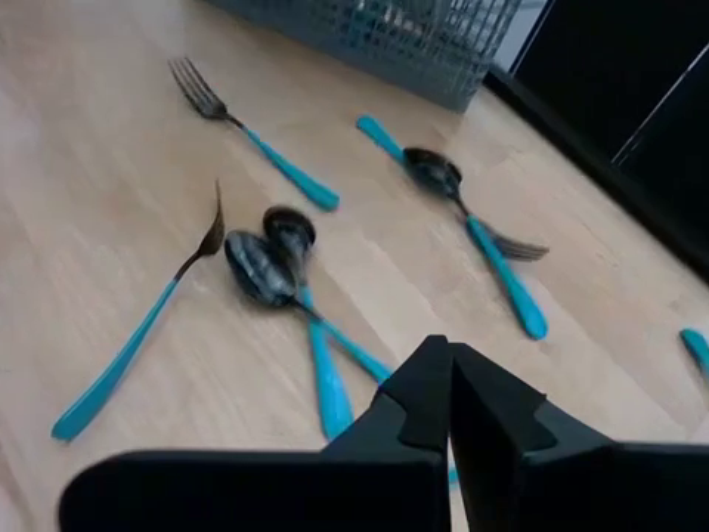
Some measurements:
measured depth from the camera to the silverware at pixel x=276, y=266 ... 29.6 cm.
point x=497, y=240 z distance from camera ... 37.3 cm.
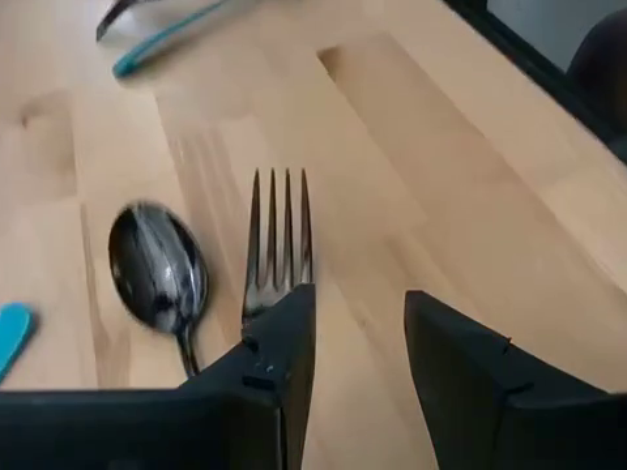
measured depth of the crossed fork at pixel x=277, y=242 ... 17.5 cm.
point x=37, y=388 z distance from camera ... 15.4 cm.
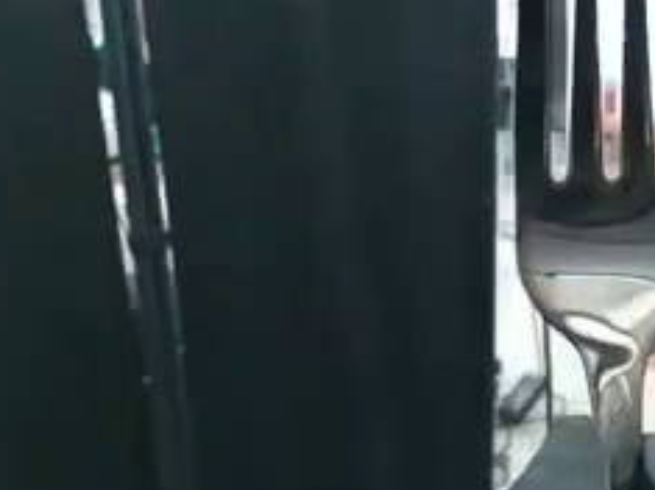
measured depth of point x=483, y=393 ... 139.6 cm.
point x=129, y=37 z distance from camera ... 103.7 cm.
